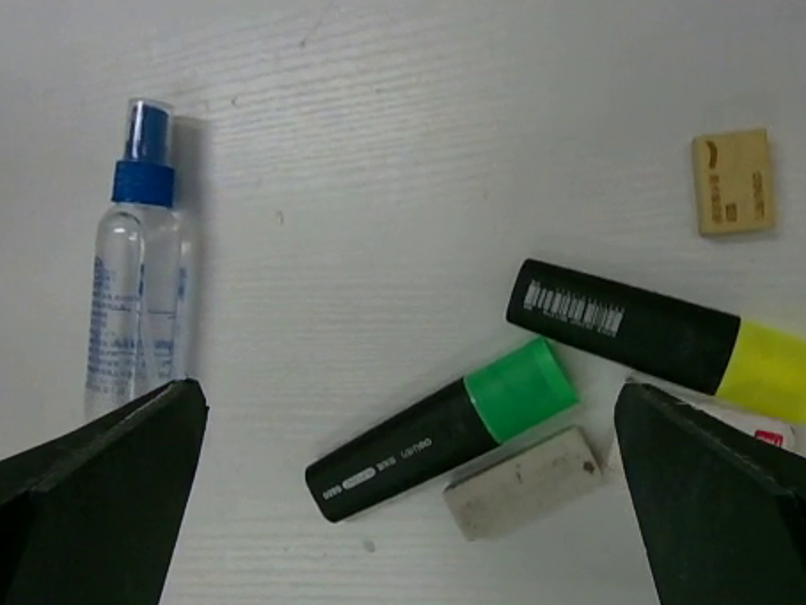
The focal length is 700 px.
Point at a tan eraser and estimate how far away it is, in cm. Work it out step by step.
Position in the image: (732, 181)
Edges: (730, 132), (740, 233)
Size in pixels = √((740 - 730)² + (233 - 132)²) = 101 px
Physical size ≈ 3.2 cm
Distance = focal length · physical size / size in pixels = 700 · 3.2 / 101 = 22.2 cm
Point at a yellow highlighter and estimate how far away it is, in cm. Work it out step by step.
Position in the image: (671, 336)
Edges: (662, 378), (686, 301)
Size in pixels = √((686 - 662)² + (378 - 301)²) = 81 px
Physical size ≈ 2.6 cm
Distance = focal length · physical size / size in pixels = 700 · 2.6 / 81 = 22.5 cm
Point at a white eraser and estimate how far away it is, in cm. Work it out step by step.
Position in the image: (524, 481)
Edges: (456, 521), (591, 453)
Size in pixels = √((591 - 456)² + (521 - 453)²) = 151 px
Physical size ≈ 5.3 cm
Distance = focal length · physical size / size in pixels = 700 · 5.3 / 151 = 24.6 cm
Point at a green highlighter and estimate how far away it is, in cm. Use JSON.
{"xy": [439, 430], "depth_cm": 24.4}
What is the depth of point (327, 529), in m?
0.270
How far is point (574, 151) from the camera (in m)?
0.245
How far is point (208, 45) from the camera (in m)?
0.279
